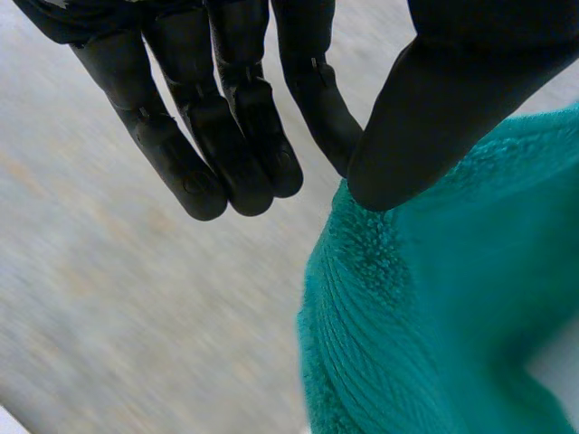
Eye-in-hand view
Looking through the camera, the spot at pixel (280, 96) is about 572 millimeters away.
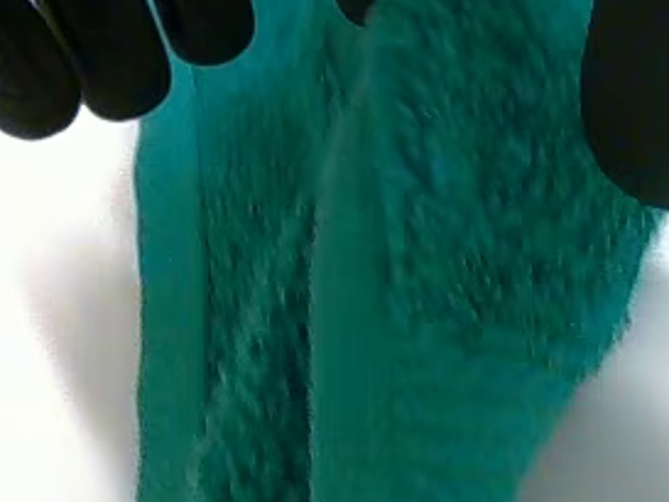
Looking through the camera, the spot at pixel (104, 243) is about 205 millimeters away.
